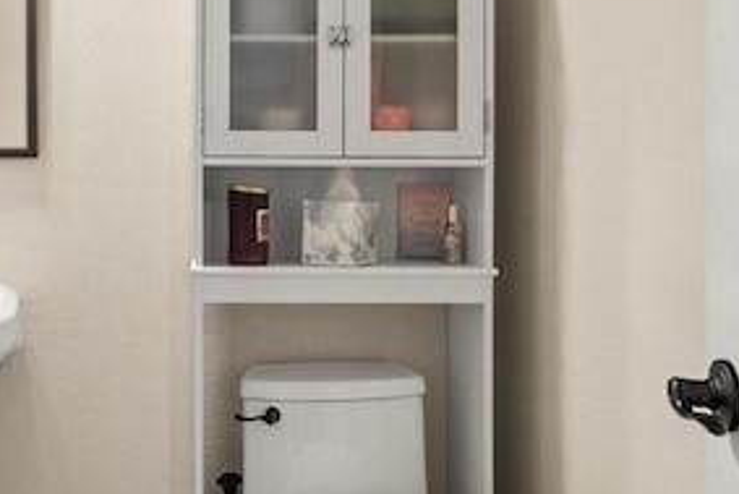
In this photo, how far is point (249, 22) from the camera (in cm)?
190

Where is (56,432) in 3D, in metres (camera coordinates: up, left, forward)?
(-0.44, 0.75, 2.11)

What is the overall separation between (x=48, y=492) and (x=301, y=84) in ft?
3.72

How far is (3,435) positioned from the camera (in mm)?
2090

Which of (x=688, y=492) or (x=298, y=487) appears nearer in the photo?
(x=688, y=492)

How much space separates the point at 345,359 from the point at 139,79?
832 mm

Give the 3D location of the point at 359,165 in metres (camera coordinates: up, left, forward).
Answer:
(0.18, 0.03, 1.98)

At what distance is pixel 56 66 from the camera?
2.05 metres

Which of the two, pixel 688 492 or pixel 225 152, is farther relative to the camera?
pixel 225 152

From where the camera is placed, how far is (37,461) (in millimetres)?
2107

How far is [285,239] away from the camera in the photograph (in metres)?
2.17

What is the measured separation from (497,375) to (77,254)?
3.37ft

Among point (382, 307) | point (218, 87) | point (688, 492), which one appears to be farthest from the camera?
point (382, 307)

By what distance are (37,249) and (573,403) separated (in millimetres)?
1214

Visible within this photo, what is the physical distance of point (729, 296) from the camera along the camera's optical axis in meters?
0.90

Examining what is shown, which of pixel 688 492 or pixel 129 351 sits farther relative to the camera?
pixel 129 351

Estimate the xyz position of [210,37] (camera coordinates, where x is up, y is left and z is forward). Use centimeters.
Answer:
(44, 34, 187)

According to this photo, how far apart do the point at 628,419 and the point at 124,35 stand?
134 centimetres

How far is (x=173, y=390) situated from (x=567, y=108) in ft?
3.57

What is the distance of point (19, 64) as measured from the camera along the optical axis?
2.01 m

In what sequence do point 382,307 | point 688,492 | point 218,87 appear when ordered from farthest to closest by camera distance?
point 382,307 > point 218,87 > point 688,492

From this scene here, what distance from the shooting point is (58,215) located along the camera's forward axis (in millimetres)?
2074

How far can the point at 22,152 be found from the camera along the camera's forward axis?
6.66ft
